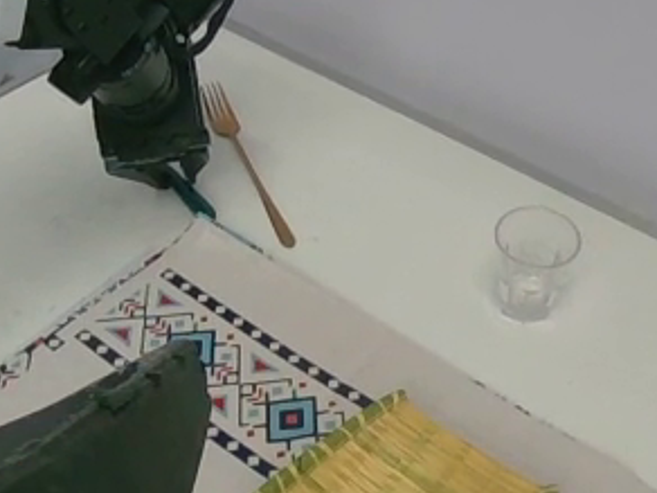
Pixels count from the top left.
Prompt: Tell me the distance from the viewpoint to the spot at (55, 133). (Unit: cm) Number only.
Response: 82.9

Prompt: Checking: how far is the spot at (3, 467) from the spot at (257, 194), in cm? Number only.
Response: 67.4

Prompt: By how much does the camera's distance to the spot at (257, 194) exceed its distance to the spot at (3, 467), in cm? Number only.
Response: 67.0

Prompt: Along the viewing direction, how far away is the spot at (466, 70), in cm? Number only.
Response: 79.1

Prompt: The spot at (529, 361) and the spot at (55, 133): distance, in cm? Number only.
Response: 47.3

